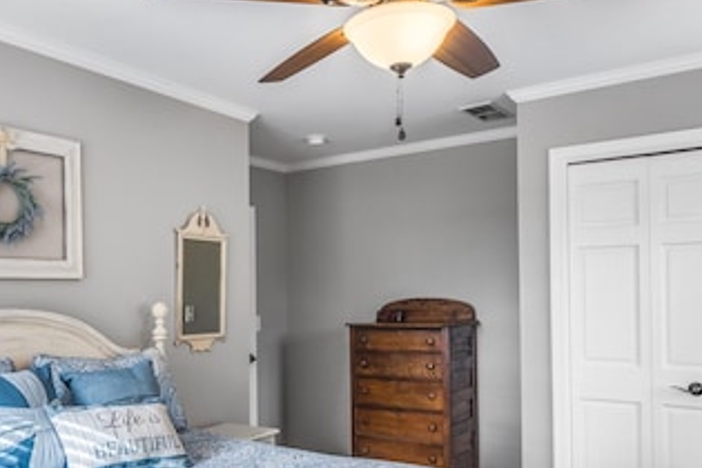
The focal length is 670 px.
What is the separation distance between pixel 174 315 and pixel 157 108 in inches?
43.7

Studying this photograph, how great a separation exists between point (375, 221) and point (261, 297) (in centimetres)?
112

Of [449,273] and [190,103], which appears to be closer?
[190,103]

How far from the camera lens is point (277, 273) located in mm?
5686

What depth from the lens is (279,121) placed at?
4.42 metres

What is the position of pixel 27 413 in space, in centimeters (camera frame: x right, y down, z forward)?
(-107, 59, 206)

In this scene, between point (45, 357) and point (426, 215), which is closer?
point (45, 357)

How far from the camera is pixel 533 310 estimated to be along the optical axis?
3900 mm

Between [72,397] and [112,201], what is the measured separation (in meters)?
1.19

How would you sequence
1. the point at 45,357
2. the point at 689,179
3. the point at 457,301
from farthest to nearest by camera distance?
the point at 457,301
the point at 689,179
the point at 45,357

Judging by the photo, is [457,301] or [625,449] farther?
[457,301]

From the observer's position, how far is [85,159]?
3138 millimetres

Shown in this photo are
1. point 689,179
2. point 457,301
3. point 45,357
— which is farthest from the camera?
point 457,301

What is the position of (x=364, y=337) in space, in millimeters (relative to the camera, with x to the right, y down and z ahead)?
(80, 724, 4603)

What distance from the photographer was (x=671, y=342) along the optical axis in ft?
11.5

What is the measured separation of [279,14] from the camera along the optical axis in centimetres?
280

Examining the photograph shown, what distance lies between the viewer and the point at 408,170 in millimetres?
5289

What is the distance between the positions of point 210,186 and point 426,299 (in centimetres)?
196

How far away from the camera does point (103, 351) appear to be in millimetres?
2940

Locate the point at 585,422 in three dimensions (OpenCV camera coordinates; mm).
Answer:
(1239, 1020, 3652)

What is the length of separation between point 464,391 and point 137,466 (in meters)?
2.88

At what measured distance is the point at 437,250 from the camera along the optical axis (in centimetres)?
510

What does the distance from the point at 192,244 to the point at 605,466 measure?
8.27ft
